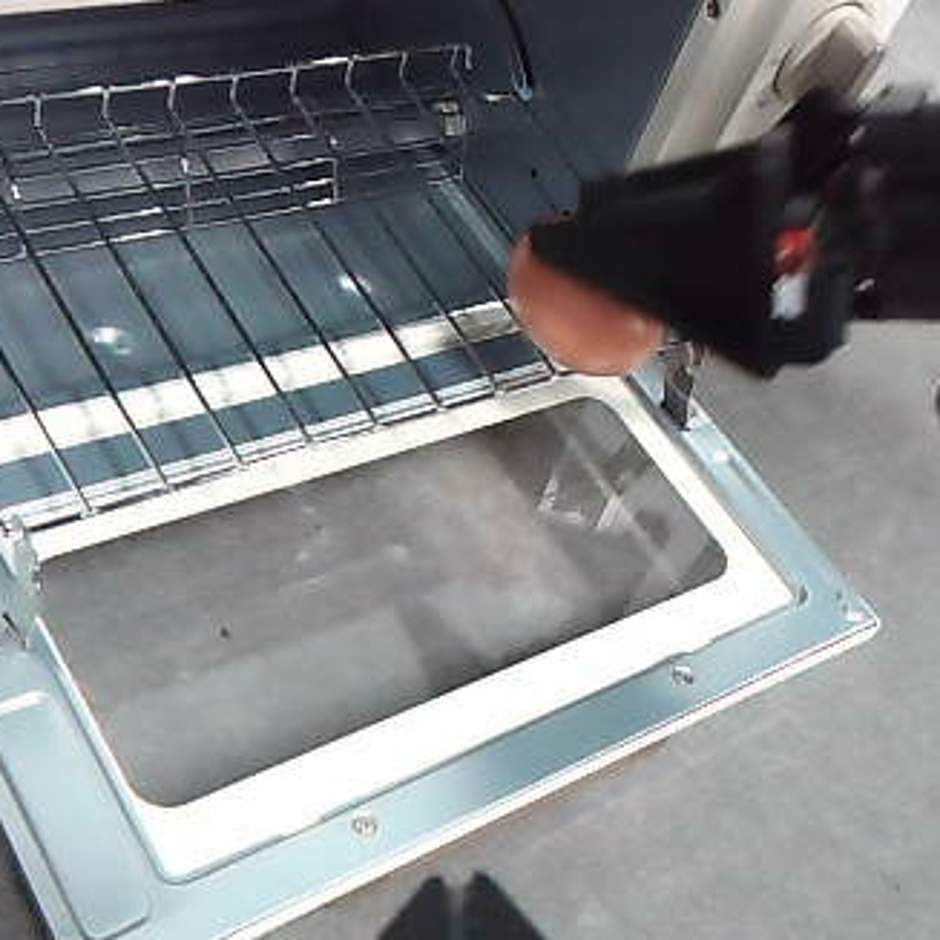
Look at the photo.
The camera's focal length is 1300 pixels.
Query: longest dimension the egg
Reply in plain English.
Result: Around 48mm, longest side.
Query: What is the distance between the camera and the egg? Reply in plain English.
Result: About 387mm from the camera.
